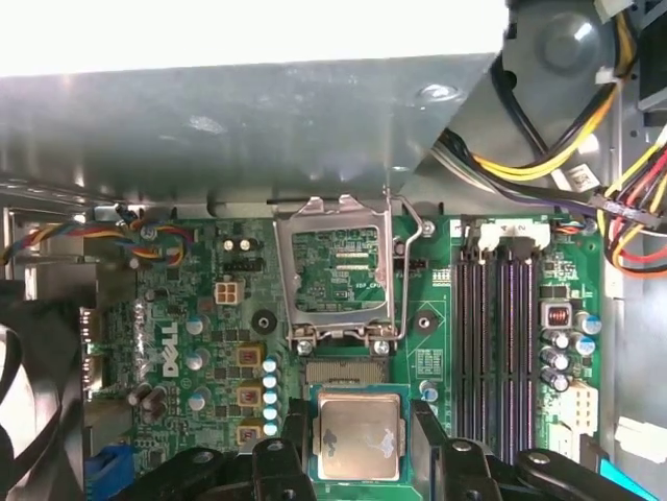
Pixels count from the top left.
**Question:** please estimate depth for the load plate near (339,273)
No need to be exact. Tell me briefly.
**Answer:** The depth is 193mm.

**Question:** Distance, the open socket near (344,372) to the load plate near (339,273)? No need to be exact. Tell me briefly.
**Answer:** I get 46mm.

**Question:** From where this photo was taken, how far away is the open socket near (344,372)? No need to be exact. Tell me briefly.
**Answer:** Its depth is about 193mm.

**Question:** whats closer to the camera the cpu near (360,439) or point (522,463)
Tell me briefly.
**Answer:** That's point (522,463).

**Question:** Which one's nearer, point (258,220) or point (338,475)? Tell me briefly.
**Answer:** The closer one is point (338,475).

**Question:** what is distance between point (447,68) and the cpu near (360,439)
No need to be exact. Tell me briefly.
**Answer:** approx 130mm

